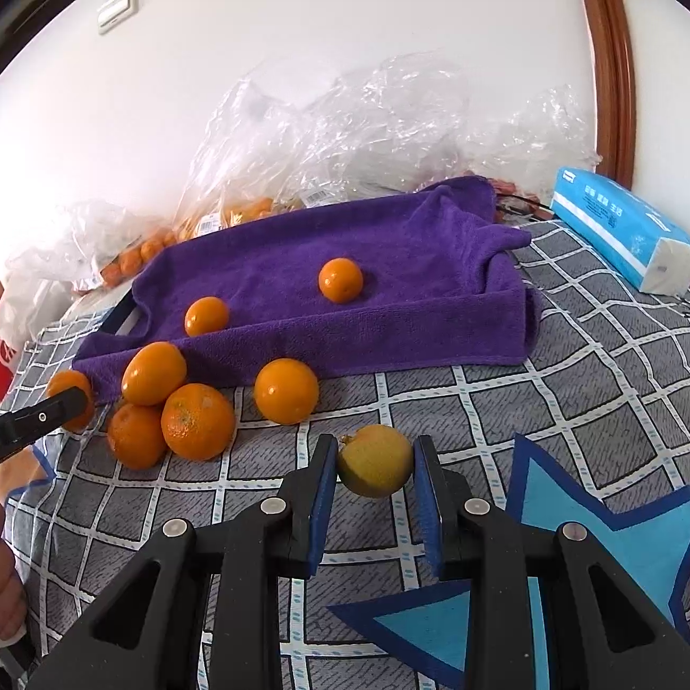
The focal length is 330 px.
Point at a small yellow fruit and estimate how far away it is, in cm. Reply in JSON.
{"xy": [376, 458], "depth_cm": 10.8}
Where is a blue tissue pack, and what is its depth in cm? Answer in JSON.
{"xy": [641, 243], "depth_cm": 18.1}
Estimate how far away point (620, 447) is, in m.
0.120
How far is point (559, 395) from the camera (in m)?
0.149
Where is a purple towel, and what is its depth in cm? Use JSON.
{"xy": [420, 286], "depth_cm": 23.1}
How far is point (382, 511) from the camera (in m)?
0.125
